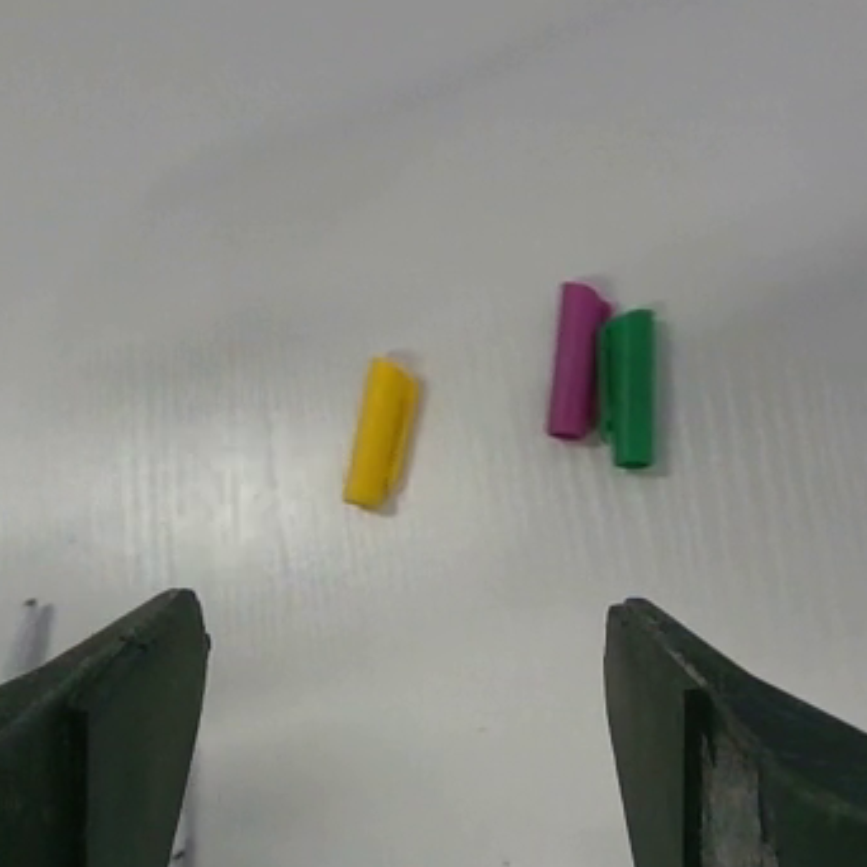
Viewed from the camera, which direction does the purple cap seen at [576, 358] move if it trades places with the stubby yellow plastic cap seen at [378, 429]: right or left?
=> left
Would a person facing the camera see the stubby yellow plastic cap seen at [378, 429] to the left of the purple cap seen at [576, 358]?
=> no
